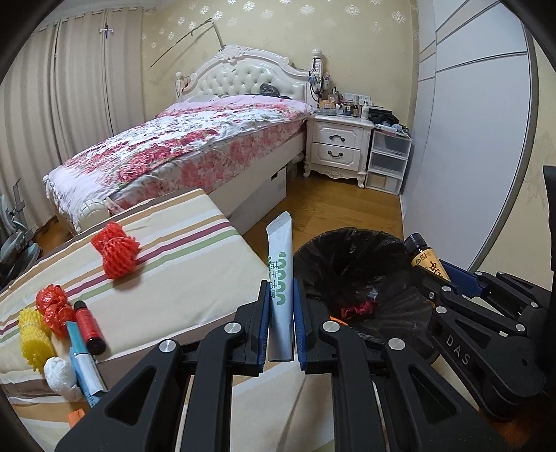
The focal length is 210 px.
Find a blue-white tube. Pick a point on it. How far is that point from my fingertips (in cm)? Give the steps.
Where the fingertips would meet: at (280, 289), depth ≈ 13.1 cm
Blue-white tube: at (280, 245), depth ≈ 12.8 cm
Forward = object depth - fingertip depth = 12.8 - 13.1 = -0.3 cm
Right of the fingertips ≈ 0.0 cm
Down from the fingertips ≈ -2.8 cm
Straight-line distance = √(forward² + right² + down²) = √((-0.3)² + 0.0² + (-2.8)²) = 2.8 cm
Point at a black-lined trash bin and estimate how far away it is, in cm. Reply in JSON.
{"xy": [354, 270], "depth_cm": 39.8}
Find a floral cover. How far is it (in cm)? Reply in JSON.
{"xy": [199, 145], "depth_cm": 70.2}
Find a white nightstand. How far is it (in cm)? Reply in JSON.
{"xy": [338, 142], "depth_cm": 154.4}
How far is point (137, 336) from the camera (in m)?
0.150
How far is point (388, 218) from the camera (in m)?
1.376
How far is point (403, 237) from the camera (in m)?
1.198
